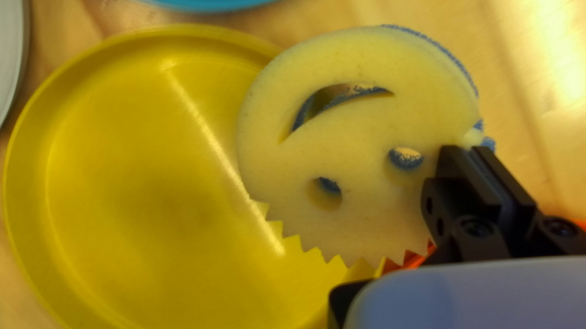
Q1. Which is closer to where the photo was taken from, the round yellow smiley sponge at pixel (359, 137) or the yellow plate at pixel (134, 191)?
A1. That's the round yellow smiley sponge.

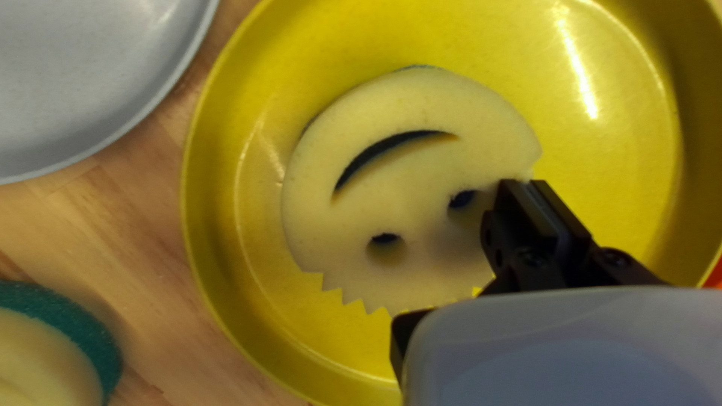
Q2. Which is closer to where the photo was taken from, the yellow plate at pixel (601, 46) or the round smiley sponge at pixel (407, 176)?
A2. That's the round smiley sponge.

